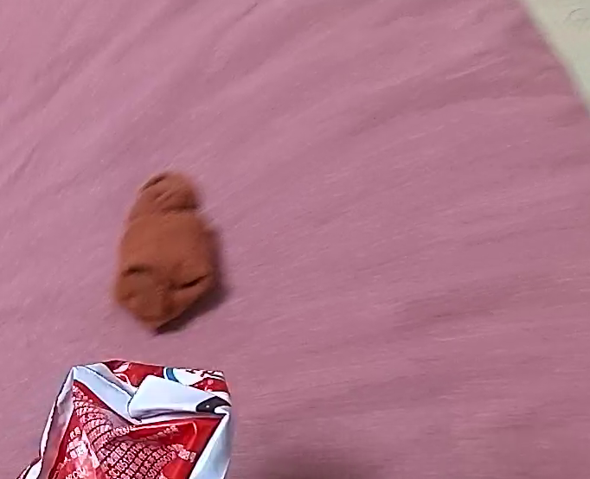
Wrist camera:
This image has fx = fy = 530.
Input: Can you see whether point (x=21, y=263) or the bed at pixel (x=415, y=317) is farther from the camera?
Output: point (x=21, y=263)
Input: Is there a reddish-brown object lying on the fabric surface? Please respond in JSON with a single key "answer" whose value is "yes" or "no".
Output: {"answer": "yes"}
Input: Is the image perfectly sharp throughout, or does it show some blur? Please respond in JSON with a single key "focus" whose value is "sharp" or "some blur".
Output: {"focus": "some blur"}
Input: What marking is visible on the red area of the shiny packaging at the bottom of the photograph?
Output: The red area bears lines of small, light-coloured printed text.
